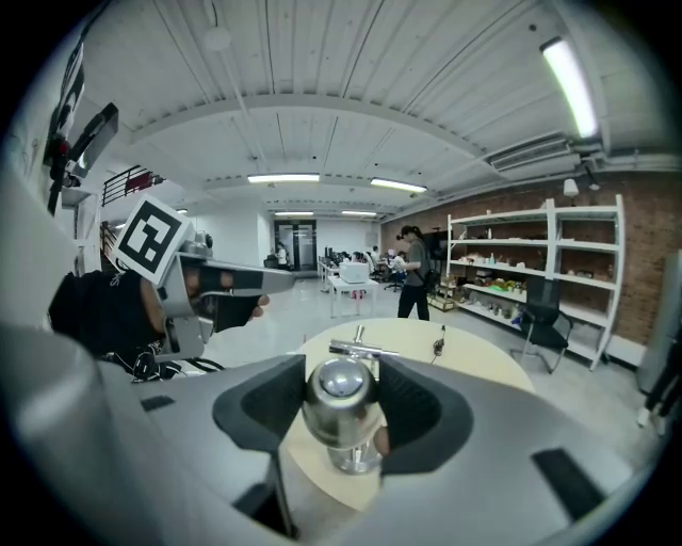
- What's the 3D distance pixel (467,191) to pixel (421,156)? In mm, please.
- 1596 mm.
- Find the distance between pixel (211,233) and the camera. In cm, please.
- 367.6 cm.
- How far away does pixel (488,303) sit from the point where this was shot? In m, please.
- 2.296 m.
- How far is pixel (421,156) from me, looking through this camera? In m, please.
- 2.189 m.
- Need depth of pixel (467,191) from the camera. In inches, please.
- 111.1 in.
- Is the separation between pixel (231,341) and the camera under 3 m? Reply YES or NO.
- YES.
